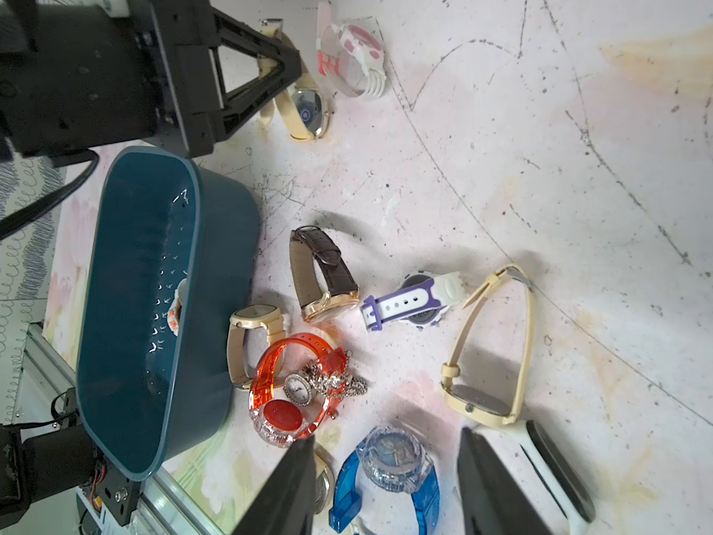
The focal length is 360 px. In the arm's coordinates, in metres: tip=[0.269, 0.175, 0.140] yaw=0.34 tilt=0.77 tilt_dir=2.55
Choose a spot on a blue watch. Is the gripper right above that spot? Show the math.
Blue watch: at (394, 457)
Spot straight below the gripper: (497, 374)
Error right in the image ≈ -0.054 m
Error up in the image ≈ -0.045 m
Image right, in the arm's axes = (cos(yaw), sin(yaw)) = (cos(0.34), sin(0.34)) = (0.943, 0.333)
Image up, in the arm's axes = (-sin(yaw), cos(yaw)) = (-0.333, 0.943)
Move = error right × image right + error up × image up = -0.054 × (0.943, 0.333) + (-0.045) × (-0.333, 0.943) = (-0.036, -0.060) m
New position = tip + move = (0.269, 0.175) + (-0.036, -0.060) = (0.233, 0.115) m
Length of the move = √((-0.036)² + (-0.060)²) = 0.070 m
Lined up (within 0.02 m)? 0.070 ≥ 0.02, so no
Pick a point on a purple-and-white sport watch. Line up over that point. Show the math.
Purple-and-white sport watch: at (429, 293)
Spot straight below the gripper: (497, 374)
Error right in the image ≈ -0.027 m
Error up in the image ≈ 0.043 m
Image right, in the arm's axes = (cos(yaw), sin(yaw)) = (cos(0.34), sin(0.34)) = (0.943, 0.333)
Image up, in the arm's axes = (-sin(yaw), cos(yaw)) = (-0.333, 0.943)
Move = error right × image right + error up × image up = -0.027 × (0.943, 0.333) + 0.043 × (-0.333, 0.943) = (-0.040, 0.032) m
New position = tip + move = (0.269, 0.175) + (-0.040, 0.032) = (0.229, 0.207) m
Length of the move = √((-0.040)² + 0.032²) = 0.051 m
Lined up before moving (within 0.02 m)? 0.051 ≥ 0.02, so no
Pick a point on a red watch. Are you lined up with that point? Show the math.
Red watch: at (276, 417)
Spot straight below the gripper: (497, 374)
Error right in the image ≈ -0.148 m
Error up in the image ≈ -0.038 m
Image right, in the arm's axes = (cos(yaw), sin(yaw)) = (cos(0.34), sin(0.34)) = (0.943, 0.333)
Image up, in the arm's axes = (-sin(yaw), cos(yaw)) = (-0.333, 0.943)
Move = error right × image right + error up × image up = -0.148 × (0.943, 0.333) + (-0.038) × (-0.333, 0.943) = (-0.127, -0.085) m
New position = tip + move = (0.269, 0.175) + (-0.127, -0.085) = (0.142, 0.090) m
Length of the move = √((-0.127)² + (-0.085)²) = 0.153 m
Lined up (within 0.02 m)? 0.153 ≥ 0.02, so no
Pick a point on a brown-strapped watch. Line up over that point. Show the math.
Brown-strapped watch: at (312, 247)
Spot straight below the gripper: (497, 374)
Error right in the image ≈ -0.113 m
Error up in the image ≈ 0.072 m
Image right, in the arm's axes = (cos(yaw), sin(yaw)) = (cos(0.34), sin(0.34)) = (0.943, 0.333)
Image up, in the arm's axes = (-sin(yaw), cos(yaw)) = (-0.333, 0.943)
Move = error right × image right + error up × image up = -0.113 × (0.943, 0.333) + 0.072 × (-0.333, 0.943) = (-0.131, 0.030) m
New position = tip + move = (0.269, 0.175) + (-0.131, 0.030) = (0.138, 0.205) m
Length of the move = √((-0.131)² + 0.030²) = 0.134 m
Lined up before moving (within 0.02 m)? 0.134 ≥ 0.02, so no
